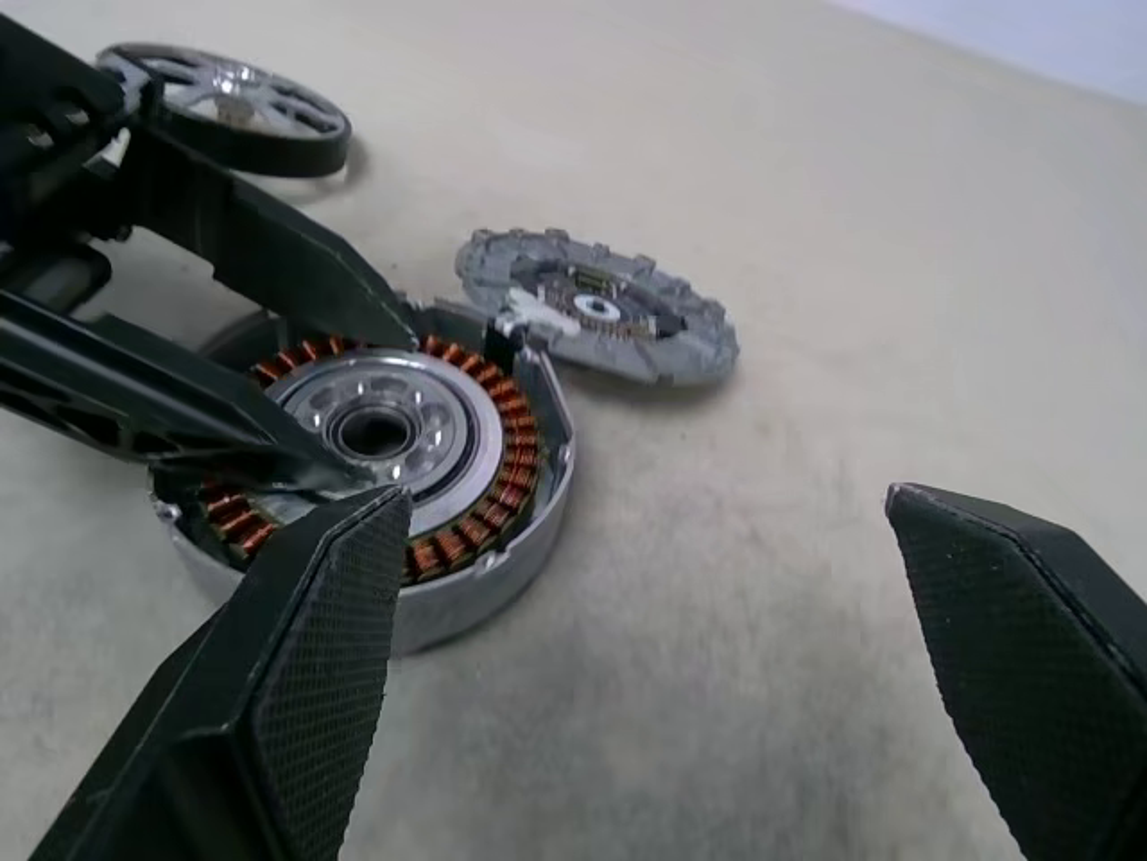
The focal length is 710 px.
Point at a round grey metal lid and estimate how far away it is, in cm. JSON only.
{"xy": [622, 313], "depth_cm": 17.0}
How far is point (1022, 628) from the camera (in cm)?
6.6
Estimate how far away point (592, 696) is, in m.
0.117
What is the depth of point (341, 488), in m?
0.114
